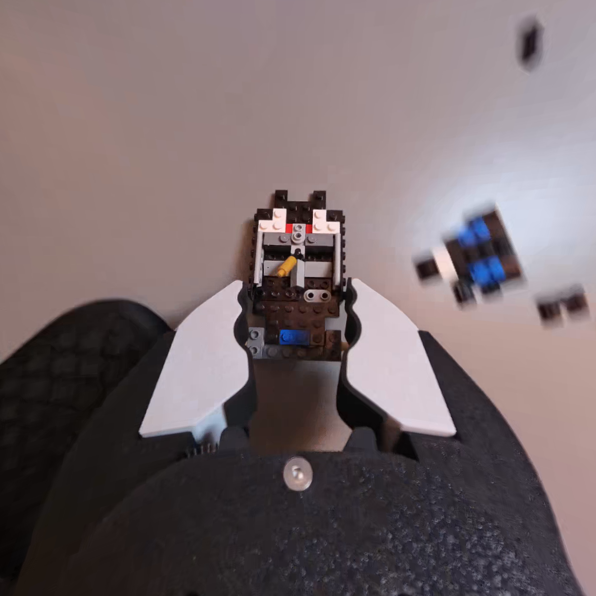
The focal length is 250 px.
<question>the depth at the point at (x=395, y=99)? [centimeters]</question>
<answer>15.8 centimeters</answer>
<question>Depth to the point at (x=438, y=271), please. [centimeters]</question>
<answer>15.6 centimeters</answer>
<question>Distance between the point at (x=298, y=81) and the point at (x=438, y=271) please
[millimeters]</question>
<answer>151 millimeters</answer>
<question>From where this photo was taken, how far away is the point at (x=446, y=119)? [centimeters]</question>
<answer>15.7 centimeters</answer>
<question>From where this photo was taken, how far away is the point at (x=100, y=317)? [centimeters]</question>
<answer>14.9 centimeters</answer>
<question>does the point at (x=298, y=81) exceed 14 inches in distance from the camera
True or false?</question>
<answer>false</answer>
